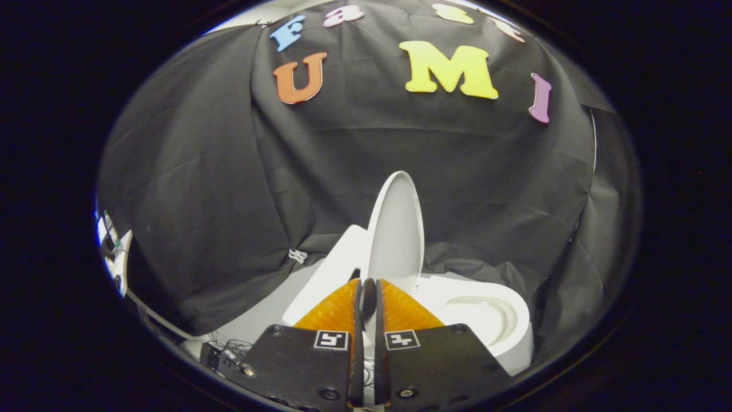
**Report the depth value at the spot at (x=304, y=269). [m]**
1.211

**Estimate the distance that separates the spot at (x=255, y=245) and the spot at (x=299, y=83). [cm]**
121.6

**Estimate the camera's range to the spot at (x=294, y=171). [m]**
1.134

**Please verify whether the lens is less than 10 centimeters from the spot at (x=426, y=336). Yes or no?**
yes

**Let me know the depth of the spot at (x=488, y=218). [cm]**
88.1

